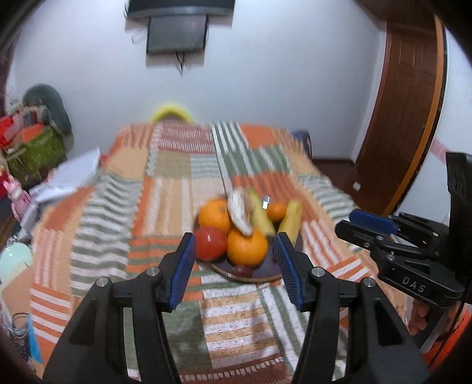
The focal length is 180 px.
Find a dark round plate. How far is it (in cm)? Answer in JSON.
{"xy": [262, 273], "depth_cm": 25.2}
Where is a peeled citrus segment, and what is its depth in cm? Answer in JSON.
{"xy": [239, 214], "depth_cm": 24.8}
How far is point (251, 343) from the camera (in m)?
0.168
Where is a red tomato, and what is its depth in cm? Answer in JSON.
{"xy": [211, 243], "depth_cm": 23.2}
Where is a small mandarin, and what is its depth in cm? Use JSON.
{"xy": [276, 211], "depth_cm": 30.5}
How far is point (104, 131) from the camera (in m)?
1.087
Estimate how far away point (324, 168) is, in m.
1.836
